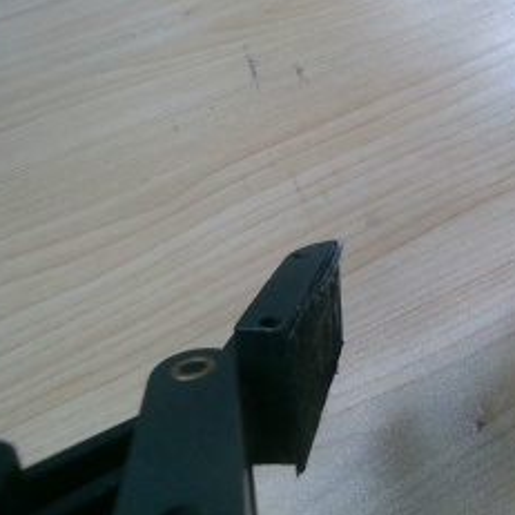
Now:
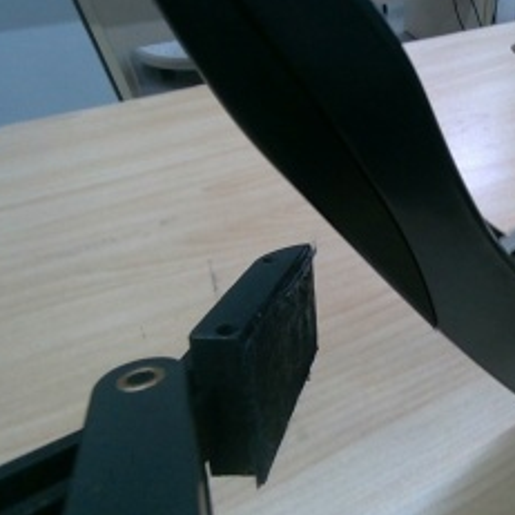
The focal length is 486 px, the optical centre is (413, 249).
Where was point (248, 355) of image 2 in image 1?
on the gripper
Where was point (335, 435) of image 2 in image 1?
[416, 219]
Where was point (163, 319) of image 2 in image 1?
[196, 110]
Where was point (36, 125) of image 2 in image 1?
out of view
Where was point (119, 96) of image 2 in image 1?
out of view
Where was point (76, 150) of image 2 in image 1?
out of view
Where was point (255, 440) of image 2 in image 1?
on the gripper
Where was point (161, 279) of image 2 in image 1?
[190, 70]
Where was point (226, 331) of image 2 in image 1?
on the gripper
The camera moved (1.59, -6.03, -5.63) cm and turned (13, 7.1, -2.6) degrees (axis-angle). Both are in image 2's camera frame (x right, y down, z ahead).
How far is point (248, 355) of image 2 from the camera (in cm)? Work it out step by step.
Match in image 1: it moves with the camera, so can't triangulate
Estimated depth ≈ 6.9 cm
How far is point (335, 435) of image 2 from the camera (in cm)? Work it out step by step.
Match in image 1: (416, 219)
Lens distortion: small
Corrected for the turn = (416, 219) rotated by (-13, -7.1, 2.6) degrees = (354, 329)
Disparity in y = 329 − 435 = -106 px
Pixels from centre = 329 − 249 = 80 px
Depth = (focal length × move down − pixels from centre × move ahead) ÷ disparity = (486 × (-6.03) − 80 × (-5.63)) ÷ (-106) = (-2930.58 − (-450.4)) ÷ (-106) = -2480.18 ÷ (-106) = 23.4 cm
